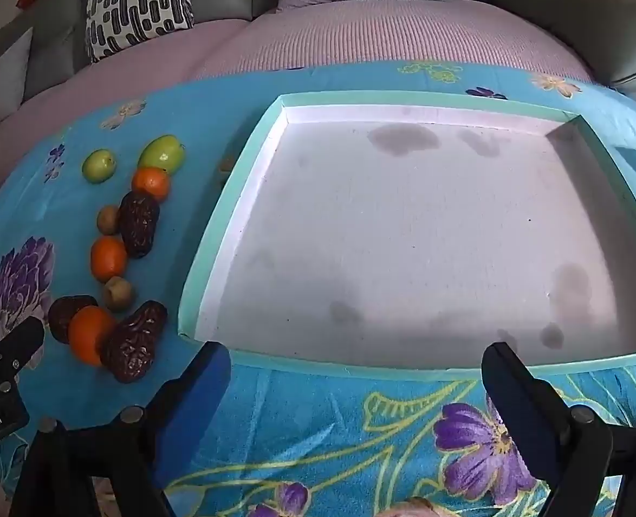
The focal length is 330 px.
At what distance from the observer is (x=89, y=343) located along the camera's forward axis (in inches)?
6.56

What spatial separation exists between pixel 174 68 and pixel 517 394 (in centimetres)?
72.3

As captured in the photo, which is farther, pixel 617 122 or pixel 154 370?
pixel 617 122

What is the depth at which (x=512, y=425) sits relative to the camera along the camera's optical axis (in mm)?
74

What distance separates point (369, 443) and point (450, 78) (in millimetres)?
370

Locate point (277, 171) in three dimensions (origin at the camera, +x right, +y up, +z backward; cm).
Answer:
(-3.3, 6.8, -25.6)

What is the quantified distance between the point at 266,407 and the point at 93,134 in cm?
46.4

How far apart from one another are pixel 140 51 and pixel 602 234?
961 millimetres

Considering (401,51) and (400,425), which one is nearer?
(400,425)

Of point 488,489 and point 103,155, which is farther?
point 103,155

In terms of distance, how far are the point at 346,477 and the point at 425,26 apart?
59.0 cm

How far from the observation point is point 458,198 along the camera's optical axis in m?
0.213

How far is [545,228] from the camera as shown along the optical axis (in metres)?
0.187

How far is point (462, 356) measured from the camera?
0.154 metres

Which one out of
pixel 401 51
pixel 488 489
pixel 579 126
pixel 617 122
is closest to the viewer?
pixel 488 489

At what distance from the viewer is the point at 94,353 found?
0.551ft

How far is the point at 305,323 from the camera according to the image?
0.179 metres

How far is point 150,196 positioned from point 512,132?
319 millimetres

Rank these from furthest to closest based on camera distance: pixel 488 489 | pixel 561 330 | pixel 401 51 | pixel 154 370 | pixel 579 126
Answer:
pixel 401 51
pixel 579 126
pixel 154 370
pixel 561 330
pixel 488 489

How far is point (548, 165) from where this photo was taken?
222 millimetres

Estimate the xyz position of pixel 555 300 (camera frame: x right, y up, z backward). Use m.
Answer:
(0.139, -0.026, -0.159)

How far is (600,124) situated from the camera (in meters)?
0.249

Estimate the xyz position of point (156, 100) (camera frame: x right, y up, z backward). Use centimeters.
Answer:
(-23.7, 22.2, -39.8)
